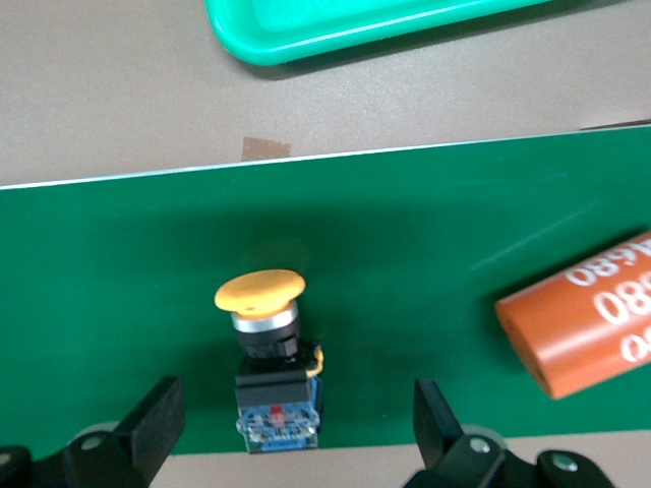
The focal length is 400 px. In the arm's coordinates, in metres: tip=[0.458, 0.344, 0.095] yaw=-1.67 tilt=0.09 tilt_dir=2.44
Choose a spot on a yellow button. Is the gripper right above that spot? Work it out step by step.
Yellow button: pixel (267, 351)
Spot straight below the gripper: (302, 388)
Gap right in the picture ≈ -0.015 m
Gap up in the picture ≈ 0.015 m
Picture right, in the arm's axes = (cos(yaw), sin(yaw)) = (cos(-1.67), sin(-1.67)) = (-0.099, -0.995)
Picture up, in the arm's axes = (-sin(yaw), cos(yaw)) = (0.995, -0.099)
Move = gap right × picture right + gap up × picture up = -0.015 × (-0.099, -0.995) + 0.015 × (0.995, -0.099) = (0.016, 0.013) m
Goal = tip + move = (0.458, 0.344) + (0.016, 0.013) = (0.474, 0.357) m
Distance to move = √(0.016² + 0.013²) = 0.021 m
Lined up (within 0.02 m)? 0.021 ≥ 0.02, so no
